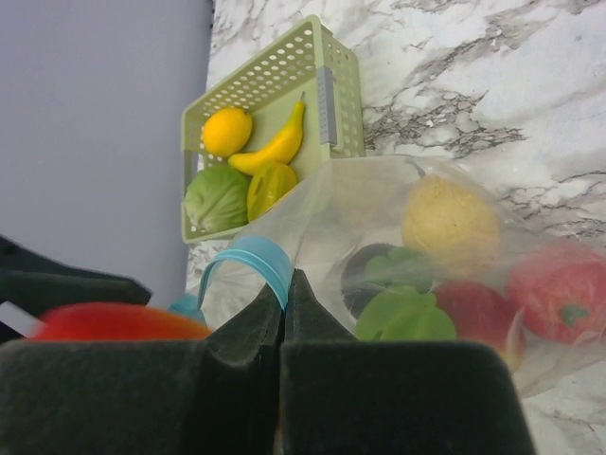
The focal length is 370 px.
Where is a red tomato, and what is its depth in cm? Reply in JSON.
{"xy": [559, 283], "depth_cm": 24.9}
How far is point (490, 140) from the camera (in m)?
0.33
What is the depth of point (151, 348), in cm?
3.4
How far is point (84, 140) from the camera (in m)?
0.61
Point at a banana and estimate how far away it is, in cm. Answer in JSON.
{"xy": [280, 149], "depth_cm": 48.3}
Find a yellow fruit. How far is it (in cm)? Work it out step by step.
Location: (228, 128)
Edges: (219, 155), (235, 108)
Size in pixels = sqrt((235 - 219)**2 + (155 - 108)**2) = 50 px
Real size ~ 7.4 cm
Depth = focal length * real size / size in pixels = 370 * 7.4 / 50 = 54.8 cm
